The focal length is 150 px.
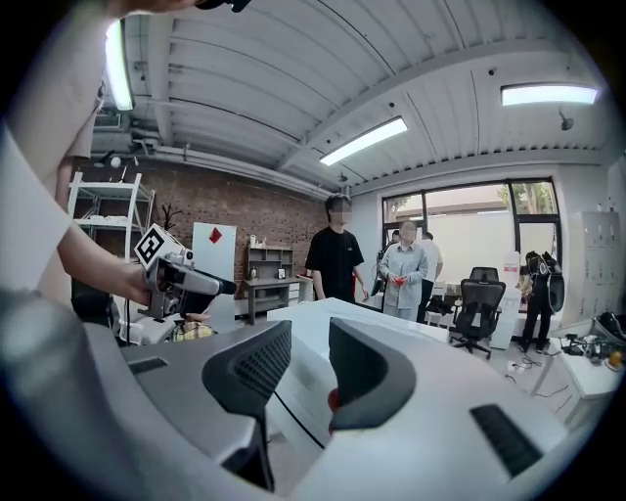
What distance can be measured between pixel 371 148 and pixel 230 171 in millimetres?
2359

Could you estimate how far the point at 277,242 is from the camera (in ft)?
9.58

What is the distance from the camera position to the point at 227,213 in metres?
2.33

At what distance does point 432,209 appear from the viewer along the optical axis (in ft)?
8.24

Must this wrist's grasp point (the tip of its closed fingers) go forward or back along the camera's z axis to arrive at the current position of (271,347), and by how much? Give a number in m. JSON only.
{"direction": "back", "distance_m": 0.028}

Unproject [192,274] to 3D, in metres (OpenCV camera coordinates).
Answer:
(-0.188, 0.042, 0.191)

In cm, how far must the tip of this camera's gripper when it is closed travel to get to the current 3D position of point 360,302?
374.5

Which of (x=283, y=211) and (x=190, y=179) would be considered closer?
(x=190, y=179)

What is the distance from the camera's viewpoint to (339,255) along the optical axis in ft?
3.84

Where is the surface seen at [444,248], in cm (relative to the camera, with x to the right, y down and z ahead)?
(255.5, 1.5, 232.0)

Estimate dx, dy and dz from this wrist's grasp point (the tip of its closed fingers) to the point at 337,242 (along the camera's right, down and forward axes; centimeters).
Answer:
(20.6, -9.4, 106.6)

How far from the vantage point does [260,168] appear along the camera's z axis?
221.9 cm

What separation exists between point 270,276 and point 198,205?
5.887 ft

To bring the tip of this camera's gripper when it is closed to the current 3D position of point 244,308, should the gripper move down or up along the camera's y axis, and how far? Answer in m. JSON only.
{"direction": "down", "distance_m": 1.084}

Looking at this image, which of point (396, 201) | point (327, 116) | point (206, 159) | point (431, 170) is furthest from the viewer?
point (396, 201)

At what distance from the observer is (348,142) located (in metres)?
1.58

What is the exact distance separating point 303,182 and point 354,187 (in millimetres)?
1529

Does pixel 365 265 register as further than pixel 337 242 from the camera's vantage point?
Yes

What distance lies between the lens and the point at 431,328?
0.33m

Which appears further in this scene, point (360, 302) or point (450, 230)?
point (360, 302)

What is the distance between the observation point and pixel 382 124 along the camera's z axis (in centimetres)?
121.1

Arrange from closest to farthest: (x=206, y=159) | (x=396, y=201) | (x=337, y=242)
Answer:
1. (x=337, y=242)
2. (x=206, y=159)
3. (x=396, y=201)

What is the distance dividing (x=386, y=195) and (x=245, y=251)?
10.960 feet

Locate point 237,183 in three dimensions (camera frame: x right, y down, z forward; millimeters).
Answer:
(-1387, -1168, 2413)

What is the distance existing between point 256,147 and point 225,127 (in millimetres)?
629

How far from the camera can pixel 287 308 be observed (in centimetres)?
51.0

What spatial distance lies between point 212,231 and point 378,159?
9.674 ft
